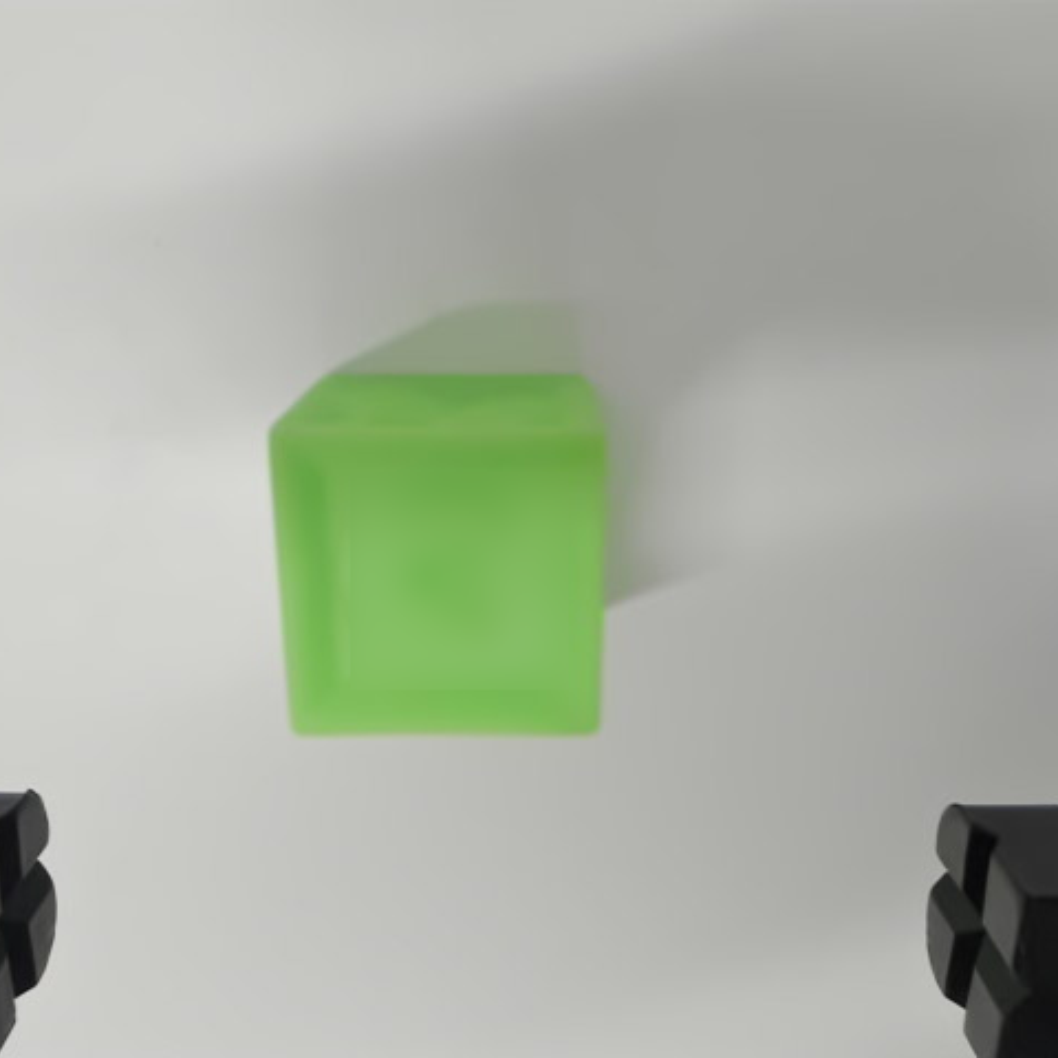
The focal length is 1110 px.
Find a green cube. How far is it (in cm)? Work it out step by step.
Location: (437, 497)
Edges: (278, 554), (602, 554)
Apparent size = 602 − 278 = 324 px
True size ≈ 5.5 cm
Depth = focal length × true size ÷ apparent size = 1110 × 5.5 ÷ 324 = 18.8 cm
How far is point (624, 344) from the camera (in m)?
0.227
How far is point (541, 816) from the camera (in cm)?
25.9
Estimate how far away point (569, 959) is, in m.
0.270
